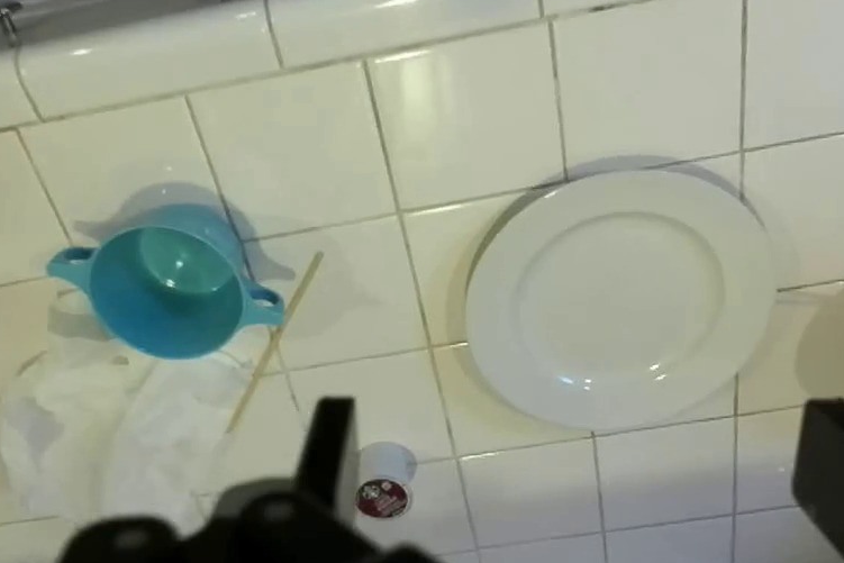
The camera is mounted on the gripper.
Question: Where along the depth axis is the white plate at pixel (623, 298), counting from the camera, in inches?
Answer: In camera coordinates, the white plate at pixel (623, 298) has a depth of 22.9in.

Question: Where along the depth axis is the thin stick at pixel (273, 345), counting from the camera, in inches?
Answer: In camera coordinates, the thin stick at pixel (273, 345) has a depth of 24.1in.

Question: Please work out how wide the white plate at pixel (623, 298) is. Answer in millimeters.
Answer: In reality, the white plate at pixel (623, 298) is 214mm wide.

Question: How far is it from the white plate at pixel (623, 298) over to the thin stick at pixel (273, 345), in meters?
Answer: The distance separating the white plate at pixel (623, 298) and the thin stick at pixel (273, 345) is roughly 0.256m.

